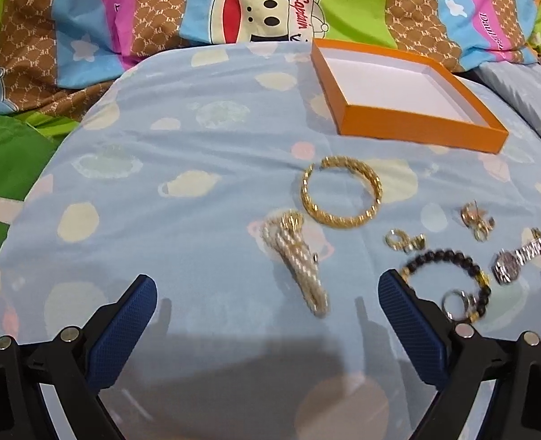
1. The spot at (x=356, y=272) — depth, in m?
0.155 meters
2. Can you estimate how far the spot at (x=427, y=222) is from the spot at (x=73, y=30), in m?
0.610 meters
3. distance from camera to the spot at (x=73, y=30), in m?
0.323 meters
